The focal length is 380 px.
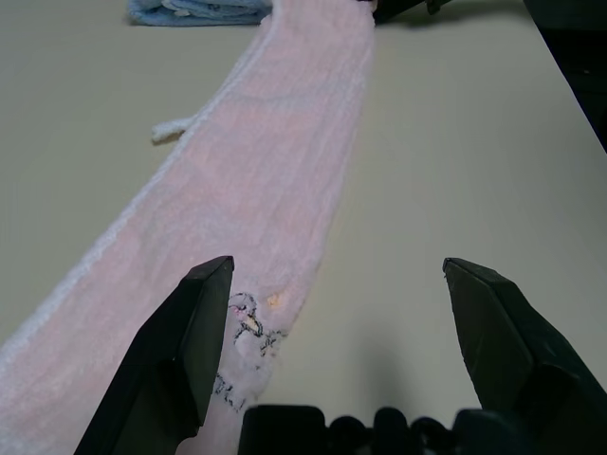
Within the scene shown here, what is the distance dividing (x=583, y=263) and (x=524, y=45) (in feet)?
0.86

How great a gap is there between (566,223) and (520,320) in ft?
0.60

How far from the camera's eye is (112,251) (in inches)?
8.18

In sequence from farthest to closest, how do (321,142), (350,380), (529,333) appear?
(321,142)
(350,380)
(529,333)

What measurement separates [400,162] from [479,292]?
0.581 ft

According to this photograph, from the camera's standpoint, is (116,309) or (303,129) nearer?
(116,309)

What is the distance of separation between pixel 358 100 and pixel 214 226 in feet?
0.56

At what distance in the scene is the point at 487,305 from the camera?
9.4 centimetres

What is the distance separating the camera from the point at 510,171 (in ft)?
0.84

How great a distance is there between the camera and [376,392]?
0.553 feet

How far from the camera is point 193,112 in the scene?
0.30 metres

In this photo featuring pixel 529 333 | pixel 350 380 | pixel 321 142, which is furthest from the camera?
pixel 321 142

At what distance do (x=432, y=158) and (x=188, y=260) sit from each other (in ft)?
0.59

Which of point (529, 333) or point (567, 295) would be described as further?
point (567, 295)

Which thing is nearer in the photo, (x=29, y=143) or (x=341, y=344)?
(x=341, y=344)

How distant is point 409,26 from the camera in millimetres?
395

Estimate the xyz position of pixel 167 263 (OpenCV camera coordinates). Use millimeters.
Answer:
(-72, 16, 195)

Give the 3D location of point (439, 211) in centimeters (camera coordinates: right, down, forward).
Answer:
(8.5, -1.4, 23.4)

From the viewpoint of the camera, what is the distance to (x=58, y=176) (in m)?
0.26

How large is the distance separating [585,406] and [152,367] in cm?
7.9

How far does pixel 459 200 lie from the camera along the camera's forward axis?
0.24 m

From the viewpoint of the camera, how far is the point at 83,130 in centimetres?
29.4

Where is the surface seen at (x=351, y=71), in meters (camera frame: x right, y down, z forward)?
(0.041, -0.142, 0.324)
